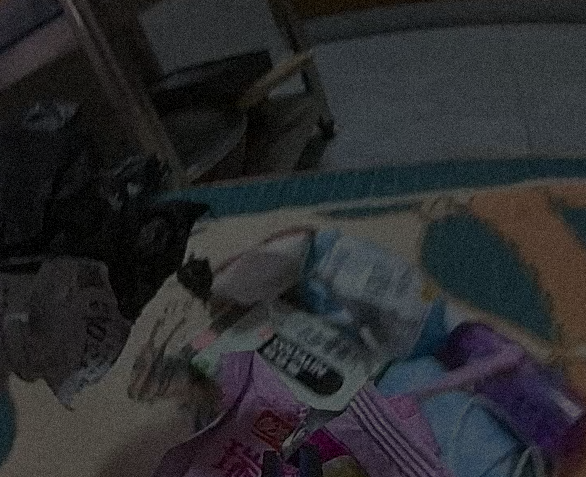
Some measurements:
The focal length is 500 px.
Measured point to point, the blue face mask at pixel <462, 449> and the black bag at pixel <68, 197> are 20.9cm apart.
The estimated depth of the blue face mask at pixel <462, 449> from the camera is 20.0cm.
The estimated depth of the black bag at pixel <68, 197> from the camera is 20.2cm.
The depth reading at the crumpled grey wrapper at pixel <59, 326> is 19.6cm.
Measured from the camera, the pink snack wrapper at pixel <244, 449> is 13.5cm away.
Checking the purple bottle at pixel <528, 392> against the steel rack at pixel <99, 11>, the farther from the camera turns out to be the steel rack.
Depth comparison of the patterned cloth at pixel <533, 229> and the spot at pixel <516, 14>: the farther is the spot at pixel <516, 14>.
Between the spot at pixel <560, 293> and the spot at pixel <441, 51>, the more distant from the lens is the spot at pixel <441, 51>.
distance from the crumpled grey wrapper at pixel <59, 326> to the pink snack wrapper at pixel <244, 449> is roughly 11.0cm
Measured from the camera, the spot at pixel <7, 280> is 19.2cm away.
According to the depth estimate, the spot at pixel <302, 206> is 43.8cm from the camera.
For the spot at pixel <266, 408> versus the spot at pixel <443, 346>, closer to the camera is the spot at pixel <266, 408>.
